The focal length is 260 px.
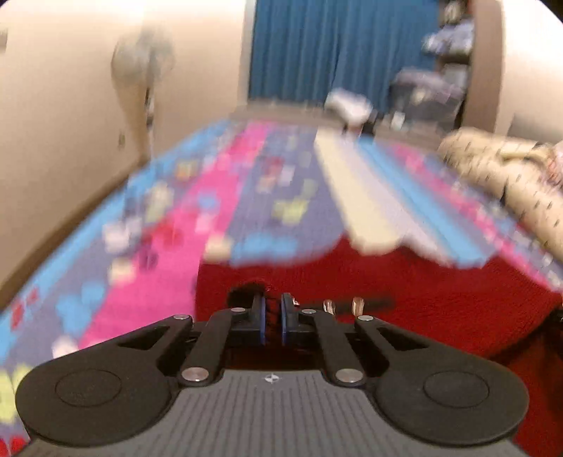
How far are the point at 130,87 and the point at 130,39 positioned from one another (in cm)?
35.2

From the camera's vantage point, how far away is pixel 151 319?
0.235 m

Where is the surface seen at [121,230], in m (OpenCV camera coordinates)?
(-0.245, -0.008, 0.367)

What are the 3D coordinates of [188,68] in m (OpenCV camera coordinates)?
(-0.618, -1.189, 1.510)

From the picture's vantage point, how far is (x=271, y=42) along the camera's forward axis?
76.95 inches

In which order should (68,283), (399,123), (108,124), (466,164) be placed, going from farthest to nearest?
1. (399,123)
2. (108,124)
3. (466,164)
4. (68,283)

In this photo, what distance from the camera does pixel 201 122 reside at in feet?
5.716

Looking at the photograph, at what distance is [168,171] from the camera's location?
2.016ft

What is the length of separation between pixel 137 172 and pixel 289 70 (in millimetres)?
1627

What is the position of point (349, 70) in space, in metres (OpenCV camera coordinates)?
(0.702, -1.552, 2.034)

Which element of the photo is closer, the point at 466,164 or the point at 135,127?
the point at 466,164

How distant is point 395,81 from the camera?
1.943m

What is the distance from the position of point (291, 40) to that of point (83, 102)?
1.853 meters

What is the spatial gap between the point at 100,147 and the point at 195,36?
1.016m

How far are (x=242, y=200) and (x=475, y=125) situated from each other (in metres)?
2.275

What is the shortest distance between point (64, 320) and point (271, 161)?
0.672 m

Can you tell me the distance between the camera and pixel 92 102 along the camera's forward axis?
1.141 m

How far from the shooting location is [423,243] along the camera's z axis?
0.431 m

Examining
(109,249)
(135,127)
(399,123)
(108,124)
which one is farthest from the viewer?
(399,123)

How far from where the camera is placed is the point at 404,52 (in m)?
1.899

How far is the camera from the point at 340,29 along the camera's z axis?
1.823 meters

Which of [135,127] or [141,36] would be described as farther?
[135,127]

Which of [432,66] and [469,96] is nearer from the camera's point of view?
[469,96]
